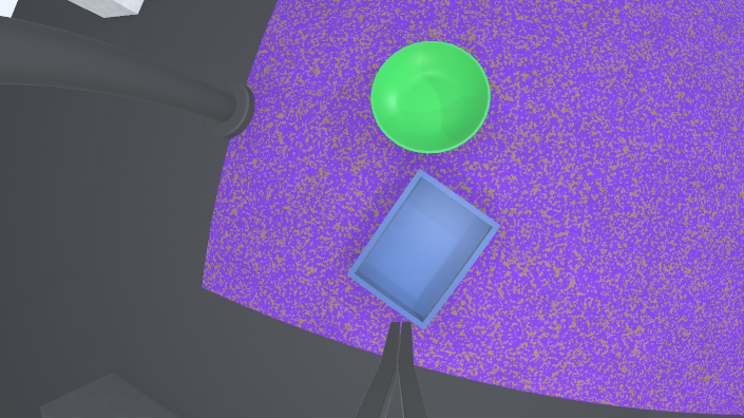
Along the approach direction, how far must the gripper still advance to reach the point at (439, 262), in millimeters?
~293mm.
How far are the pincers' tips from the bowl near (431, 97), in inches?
~14.6in.
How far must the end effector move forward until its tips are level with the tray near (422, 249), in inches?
~11.8in.
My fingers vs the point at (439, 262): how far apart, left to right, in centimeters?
Right: 3.0cm.
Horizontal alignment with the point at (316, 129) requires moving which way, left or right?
Left.
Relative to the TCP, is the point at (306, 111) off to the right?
No.
